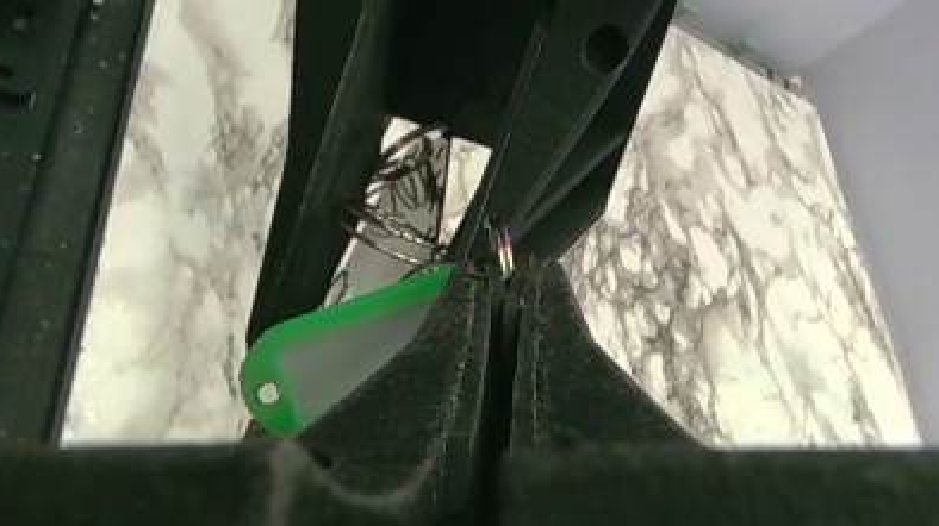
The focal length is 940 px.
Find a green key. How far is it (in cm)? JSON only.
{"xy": [349, 355], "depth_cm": 15.3}
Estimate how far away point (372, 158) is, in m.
0.201
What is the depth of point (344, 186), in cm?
18.8
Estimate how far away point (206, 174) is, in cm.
48.5
